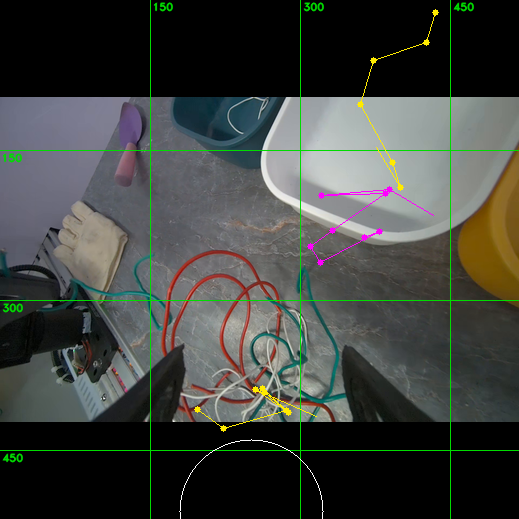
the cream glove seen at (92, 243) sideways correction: 341 millimeters to the left.
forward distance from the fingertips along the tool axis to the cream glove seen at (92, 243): 280 millimeters.
